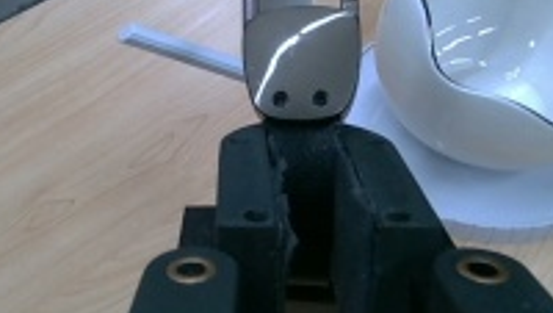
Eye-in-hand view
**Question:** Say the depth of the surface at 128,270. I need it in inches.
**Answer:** 12.7 inches

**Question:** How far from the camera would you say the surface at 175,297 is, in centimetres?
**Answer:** 6.8 centimetres

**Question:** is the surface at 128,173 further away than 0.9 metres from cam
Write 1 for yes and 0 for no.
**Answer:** 0

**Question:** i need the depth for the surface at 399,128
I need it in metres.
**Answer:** 0.354 metres

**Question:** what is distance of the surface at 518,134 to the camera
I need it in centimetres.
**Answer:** 28.1 centimetres

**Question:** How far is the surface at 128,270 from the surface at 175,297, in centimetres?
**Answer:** 26.6 centimetres

